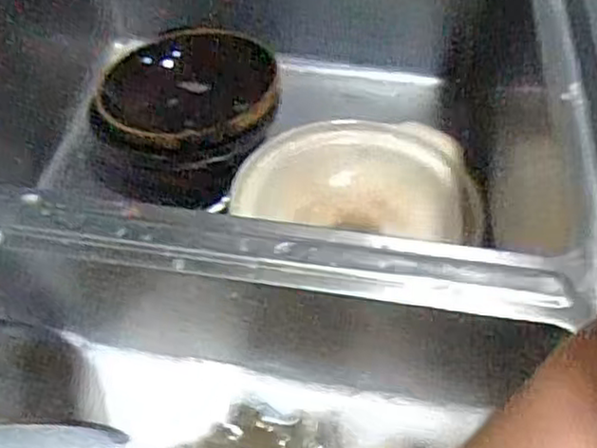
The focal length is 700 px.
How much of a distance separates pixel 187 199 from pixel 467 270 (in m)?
0.426

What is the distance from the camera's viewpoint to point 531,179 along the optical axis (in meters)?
0.778

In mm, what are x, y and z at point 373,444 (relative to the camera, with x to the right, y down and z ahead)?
(54, 159, 508)

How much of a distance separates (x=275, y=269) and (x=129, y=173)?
1.276 ft

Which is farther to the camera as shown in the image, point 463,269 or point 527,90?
point 527,90

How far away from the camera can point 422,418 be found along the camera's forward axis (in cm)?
51.5

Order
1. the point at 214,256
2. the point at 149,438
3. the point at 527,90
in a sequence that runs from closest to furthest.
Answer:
the point at 214,256, the point at 149,438, the point at 527,90

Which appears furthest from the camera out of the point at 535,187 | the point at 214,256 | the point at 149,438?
the point at 535,187

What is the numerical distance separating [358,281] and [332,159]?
0.382 meters

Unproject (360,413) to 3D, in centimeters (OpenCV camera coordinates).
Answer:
(4.5, 14.0, 52.1)

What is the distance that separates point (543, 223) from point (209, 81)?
41.3 cm

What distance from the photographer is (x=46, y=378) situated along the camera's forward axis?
0.451 metres

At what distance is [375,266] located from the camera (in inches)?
17.29

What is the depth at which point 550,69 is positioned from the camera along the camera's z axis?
3.037 feet

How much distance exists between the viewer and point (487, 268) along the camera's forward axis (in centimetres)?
44.4

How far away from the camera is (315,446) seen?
51.0 centimetres

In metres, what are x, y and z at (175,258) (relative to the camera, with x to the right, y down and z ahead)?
(-0.077, 0.022, 0.436)

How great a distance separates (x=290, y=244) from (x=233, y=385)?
14.3 cm

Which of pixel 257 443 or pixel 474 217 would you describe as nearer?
pixel 257 443

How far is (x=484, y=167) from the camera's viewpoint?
78.5cm

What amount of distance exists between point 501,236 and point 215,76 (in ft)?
1.235

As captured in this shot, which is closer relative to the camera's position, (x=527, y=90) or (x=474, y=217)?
(x=474, y=217)

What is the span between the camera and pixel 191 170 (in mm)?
771
